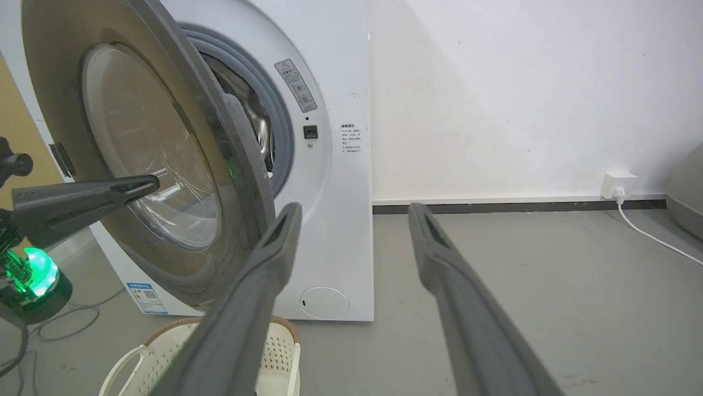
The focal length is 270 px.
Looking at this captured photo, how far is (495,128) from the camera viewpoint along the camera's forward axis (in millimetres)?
882

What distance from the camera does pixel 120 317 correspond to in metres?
0.71

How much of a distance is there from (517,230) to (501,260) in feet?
0.63

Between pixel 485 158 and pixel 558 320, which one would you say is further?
pixel 485 158

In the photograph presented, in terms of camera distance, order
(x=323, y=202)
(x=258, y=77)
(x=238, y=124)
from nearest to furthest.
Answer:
1. (x=238, y=124)
2. (x=258, y=77)
3. (x=323, y=202)

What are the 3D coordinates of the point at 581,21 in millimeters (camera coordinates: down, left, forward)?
(-503, -659, 727)

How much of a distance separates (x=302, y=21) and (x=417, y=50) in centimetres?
54.7

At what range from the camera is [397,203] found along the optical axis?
1031 millimetres

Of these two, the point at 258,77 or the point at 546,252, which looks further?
the point at 546,252

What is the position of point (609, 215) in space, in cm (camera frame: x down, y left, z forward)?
(6.8, -95.5, 95.4)

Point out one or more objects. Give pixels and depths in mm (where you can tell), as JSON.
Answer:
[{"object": "grey gasket", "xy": [277, 137], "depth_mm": 445}, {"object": "door", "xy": [149, 159]}, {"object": "wall socket", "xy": [618, 185], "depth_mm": 917}, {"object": "machine", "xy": [335, 220], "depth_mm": 498}]

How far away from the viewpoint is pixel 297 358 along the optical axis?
1.393 ft

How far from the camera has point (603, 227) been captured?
2.949 feet

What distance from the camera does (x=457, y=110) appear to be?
33.94 inches

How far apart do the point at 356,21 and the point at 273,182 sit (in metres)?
0.29

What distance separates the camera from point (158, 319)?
27.54 inches

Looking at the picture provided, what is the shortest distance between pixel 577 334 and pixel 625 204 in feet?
2.31

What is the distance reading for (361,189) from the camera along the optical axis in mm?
462
